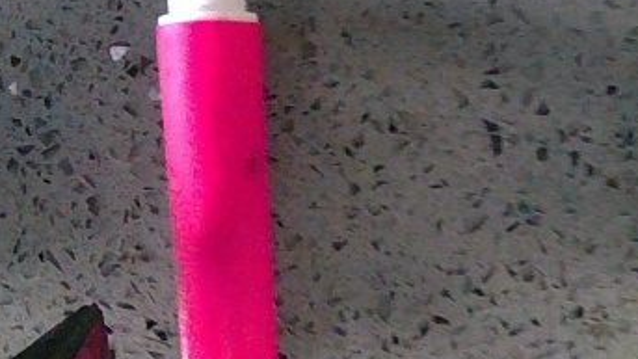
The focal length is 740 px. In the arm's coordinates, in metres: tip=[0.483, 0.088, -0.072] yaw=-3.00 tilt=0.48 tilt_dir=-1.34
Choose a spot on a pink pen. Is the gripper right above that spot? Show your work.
Pink pen: pixel (209, 34)
Where the gripper would land: (392, 292)
Gap right in the image ≈ -0.028 m
Gap up in the image ≈ 0.040 m
Image right, in the arm's axes = (cos(yaw), sin(yaw)) = (cos(-3.00), sin(-3.00)) = (-0.990, -0.141)
Image up, in the arm's axes = (-sin(yaw), cos(yaw)) = (0.141, -0.990)
Move = gap right · image right + gap up · image up = -0.028 · (-0.990, -0.141) + 0.040 · (0.141, -0.990) = (0.033, -0.036) m
New position = tip + move = (0.483, 0.088) + (0.033, -0.036) = (0.516, 0.052) m
Length of the move = √(0.033² + (-0.036)²) = 0.049 m
Lined up (within 0.02 m)? 0.049 ≥ 0.02, so no
